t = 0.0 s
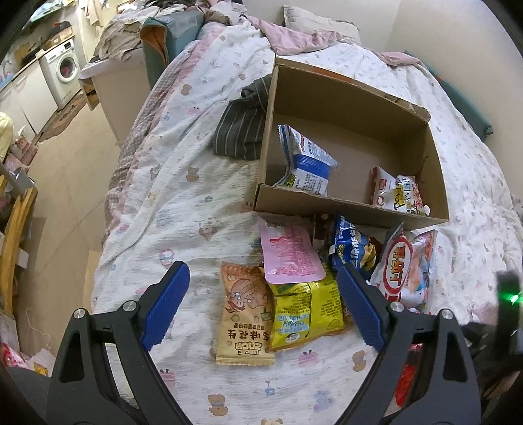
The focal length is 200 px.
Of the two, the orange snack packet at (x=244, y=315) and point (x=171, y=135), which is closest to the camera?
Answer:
the orange snack packet at (x=244, y=315)
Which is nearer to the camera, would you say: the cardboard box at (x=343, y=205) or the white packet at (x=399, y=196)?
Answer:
the cardboard box
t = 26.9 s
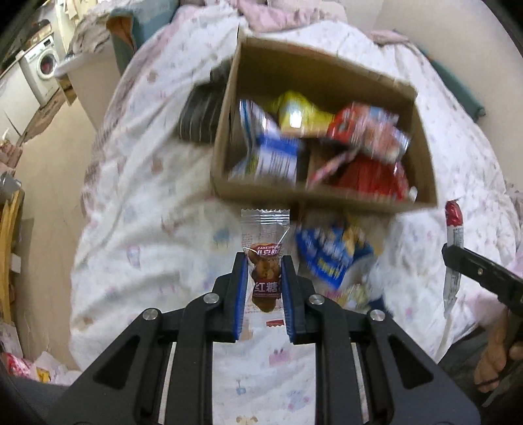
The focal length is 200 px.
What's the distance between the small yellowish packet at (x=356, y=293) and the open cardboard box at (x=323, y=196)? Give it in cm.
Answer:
approx. 12.8 cm
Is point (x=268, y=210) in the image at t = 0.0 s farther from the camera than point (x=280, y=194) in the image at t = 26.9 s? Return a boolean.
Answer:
true
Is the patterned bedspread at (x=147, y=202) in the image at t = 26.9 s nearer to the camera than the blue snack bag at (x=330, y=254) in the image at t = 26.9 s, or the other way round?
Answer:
the blue snack bag
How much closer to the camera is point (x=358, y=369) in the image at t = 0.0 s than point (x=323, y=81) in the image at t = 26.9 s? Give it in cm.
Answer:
7.7 cm
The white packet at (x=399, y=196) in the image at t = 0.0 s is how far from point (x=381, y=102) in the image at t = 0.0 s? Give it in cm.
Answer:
approx. 15.0 cm
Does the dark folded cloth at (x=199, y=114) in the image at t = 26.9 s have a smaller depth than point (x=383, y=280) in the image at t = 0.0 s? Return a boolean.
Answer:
false
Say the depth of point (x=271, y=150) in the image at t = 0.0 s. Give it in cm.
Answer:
approx. 30.0 cm
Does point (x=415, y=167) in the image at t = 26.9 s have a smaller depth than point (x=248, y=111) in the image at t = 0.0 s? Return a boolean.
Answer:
true
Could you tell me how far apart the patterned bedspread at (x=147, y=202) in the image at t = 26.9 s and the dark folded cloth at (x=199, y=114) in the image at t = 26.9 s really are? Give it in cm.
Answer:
approx. 14.2 cm
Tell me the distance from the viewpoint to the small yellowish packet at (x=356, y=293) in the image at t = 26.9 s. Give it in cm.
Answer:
approx. 20.7 cm
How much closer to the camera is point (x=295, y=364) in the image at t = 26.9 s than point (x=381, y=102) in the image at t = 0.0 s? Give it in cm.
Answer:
7.5 cm
